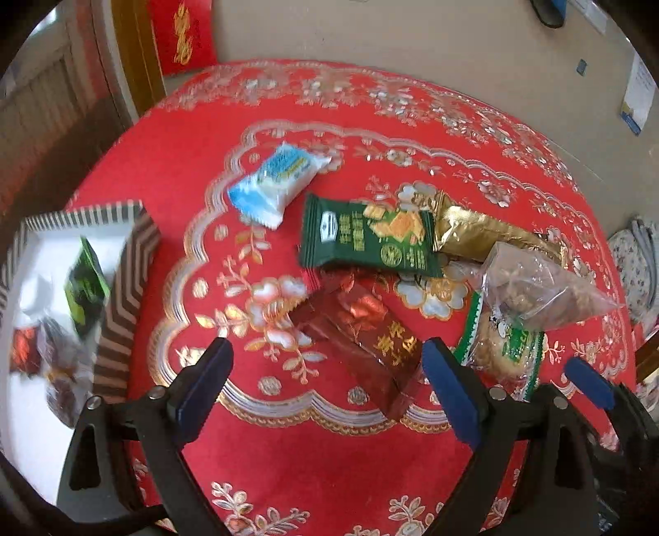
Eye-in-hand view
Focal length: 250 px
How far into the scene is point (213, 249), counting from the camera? Maybe 16.3 cm.
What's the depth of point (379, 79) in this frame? It's roughly 35.0 cm from the lens.
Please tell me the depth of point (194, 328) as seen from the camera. Depth: 13.7 cm.
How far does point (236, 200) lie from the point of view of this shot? Its depth is about 16.4 cm.
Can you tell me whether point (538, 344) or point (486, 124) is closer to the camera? It's point (538, 344).
